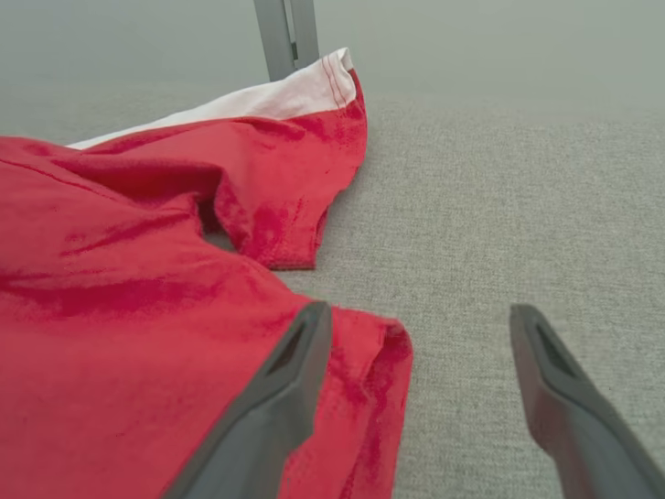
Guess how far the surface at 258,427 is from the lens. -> Estimated at 7.4 cm.
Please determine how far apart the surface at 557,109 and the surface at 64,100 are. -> Close to 37.7 cm.
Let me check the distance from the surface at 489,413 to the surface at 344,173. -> About 14.4 cm apart.
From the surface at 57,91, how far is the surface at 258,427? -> It comes to 42.1 cm.
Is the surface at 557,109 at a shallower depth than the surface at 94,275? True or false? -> false
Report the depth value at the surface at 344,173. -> 24.1 cm or so.
